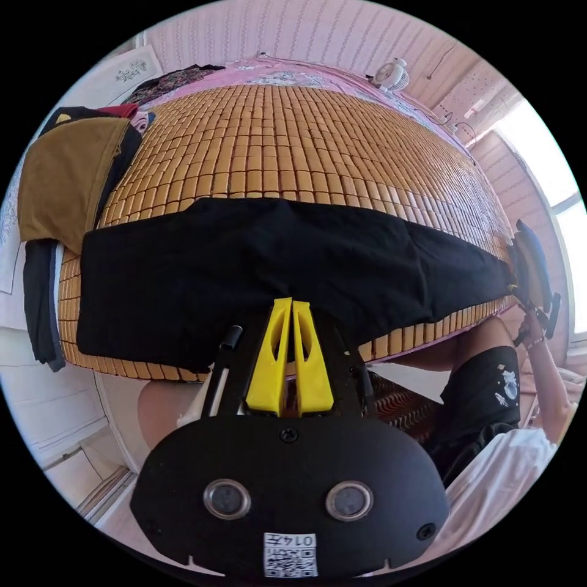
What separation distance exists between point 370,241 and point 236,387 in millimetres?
221

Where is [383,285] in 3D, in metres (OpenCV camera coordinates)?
(0.111, -0.018, 0.201)

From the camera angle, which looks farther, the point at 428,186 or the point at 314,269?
the point at 428,186

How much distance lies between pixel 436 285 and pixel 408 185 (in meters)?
0.232

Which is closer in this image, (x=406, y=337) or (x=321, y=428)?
(x=321, y=428)

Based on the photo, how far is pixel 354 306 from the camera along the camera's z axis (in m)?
0.193

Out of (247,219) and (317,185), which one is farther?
(317,185)

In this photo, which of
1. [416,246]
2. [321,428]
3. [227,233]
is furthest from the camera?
[416,246]

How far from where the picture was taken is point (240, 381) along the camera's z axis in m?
0.067

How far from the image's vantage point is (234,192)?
0.696 feet

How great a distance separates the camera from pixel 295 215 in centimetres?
20.3

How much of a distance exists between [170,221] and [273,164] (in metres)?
0.179

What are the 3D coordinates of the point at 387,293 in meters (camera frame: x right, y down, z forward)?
(0.117, -0.008, 0.201)

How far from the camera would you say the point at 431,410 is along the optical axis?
28.6cm

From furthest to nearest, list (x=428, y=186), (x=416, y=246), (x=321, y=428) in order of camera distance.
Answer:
1. (x=428, y=186)
2. (x=416, y=246)
3. (x=321, y=428)

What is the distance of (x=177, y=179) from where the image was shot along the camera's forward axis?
0.660ft

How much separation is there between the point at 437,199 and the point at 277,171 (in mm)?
377

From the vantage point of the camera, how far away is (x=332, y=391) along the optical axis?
64 mm

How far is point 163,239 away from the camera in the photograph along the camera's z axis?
0.173 meters

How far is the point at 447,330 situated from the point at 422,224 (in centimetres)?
20.4

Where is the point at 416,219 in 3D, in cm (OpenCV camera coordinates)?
(22.8, -15.2, 25.9)

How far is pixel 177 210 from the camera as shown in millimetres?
197

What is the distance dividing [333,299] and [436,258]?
0.203m
